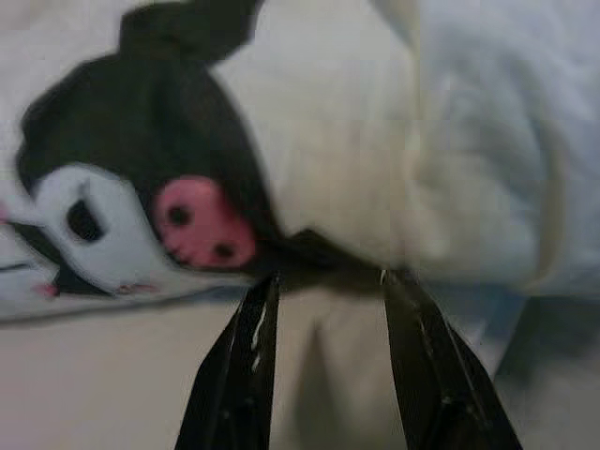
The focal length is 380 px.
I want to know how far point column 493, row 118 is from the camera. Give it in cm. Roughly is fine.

8 cm.

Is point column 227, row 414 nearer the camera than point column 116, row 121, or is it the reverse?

Point column 227, row 414.

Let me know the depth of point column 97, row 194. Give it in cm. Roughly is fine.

12 cm.

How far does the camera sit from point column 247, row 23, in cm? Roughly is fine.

10 cm.

